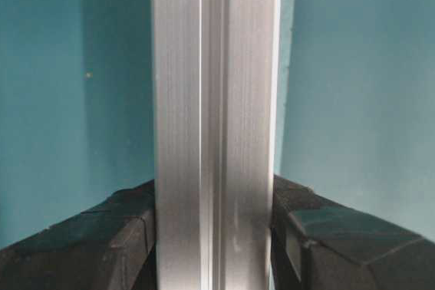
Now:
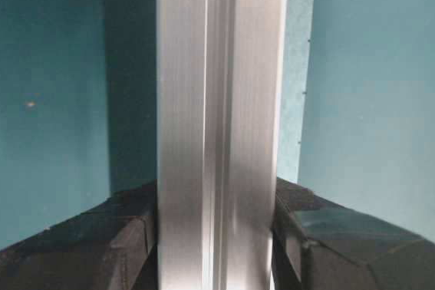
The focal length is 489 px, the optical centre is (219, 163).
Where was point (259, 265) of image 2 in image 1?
moved
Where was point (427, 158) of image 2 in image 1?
[381, 96]
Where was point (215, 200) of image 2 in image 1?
moved
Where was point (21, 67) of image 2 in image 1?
[81, 26]
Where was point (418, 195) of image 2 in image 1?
[375, 125]
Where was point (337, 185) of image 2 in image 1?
[314, 117]
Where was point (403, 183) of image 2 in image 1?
[364, 116]
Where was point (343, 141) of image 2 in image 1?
[318, 83]
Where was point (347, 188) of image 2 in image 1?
[321, 119]
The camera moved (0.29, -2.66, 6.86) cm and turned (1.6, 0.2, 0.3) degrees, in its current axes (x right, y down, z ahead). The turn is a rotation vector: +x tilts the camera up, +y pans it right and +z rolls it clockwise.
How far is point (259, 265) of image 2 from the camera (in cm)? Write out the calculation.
Same point in image 1: it moved, so can't triangulate
Estimated depth ≈ 12.4 cm
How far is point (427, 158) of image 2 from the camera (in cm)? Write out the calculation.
Same point in image 1: (381, 96)
Lens distortion: small
Without the rotation = (381, 96) rotated by (-1.6, -0.2, -0.3) degrees = (378, 109)
Shift in x = 378 − 427 = -49 px
Pixels from centre = 378 − 219 = 159 px
Depth = (focal length × move right − pixels from centre × move ahead) / shift = (489 × 0.29 − 159 × 6.86) / (-49) = (141.81 − 1090.74) / (-49) = -948.93 / (-49) = 19.4 cm
